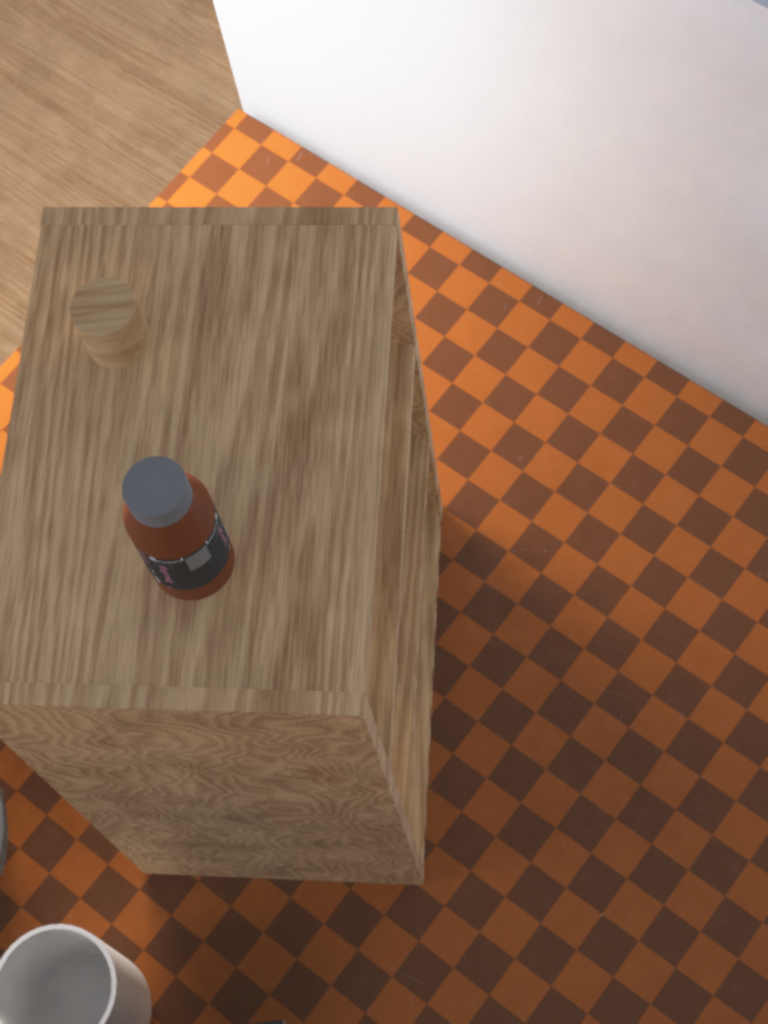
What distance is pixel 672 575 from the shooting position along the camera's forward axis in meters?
1.264

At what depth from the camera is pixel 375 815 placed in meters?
1.006

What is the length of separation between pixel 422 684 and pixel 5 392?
0.424 m

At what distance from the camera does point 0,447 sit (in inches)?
53.48

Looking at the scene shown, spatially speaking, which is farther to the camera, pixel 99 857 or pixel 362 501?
pixel 99 857

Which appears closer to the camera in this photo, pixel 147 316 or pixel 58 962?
pixel 147 316

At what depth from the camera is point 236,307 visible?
916 millimetres

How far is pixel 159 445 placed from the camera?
2.909ft

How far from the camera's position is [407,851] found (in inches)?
43.00

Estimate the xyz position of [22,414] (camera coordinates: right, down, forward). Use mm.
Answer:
(-191, -51, 902)

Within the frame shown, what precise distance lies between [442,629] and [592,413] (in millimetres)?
210

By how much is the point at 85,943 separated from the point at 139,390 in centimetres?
43.6

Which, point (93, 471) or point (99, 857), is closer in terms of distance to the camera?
point (93, 471)

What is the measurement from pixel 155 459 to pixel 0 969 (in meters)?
0.463

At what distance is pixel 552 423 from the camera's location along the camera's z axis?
1322mm

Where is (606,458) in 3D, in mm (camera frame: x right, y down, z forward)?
(170, -41, 1306)

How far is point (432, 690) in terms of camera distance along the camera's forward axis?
1245mm
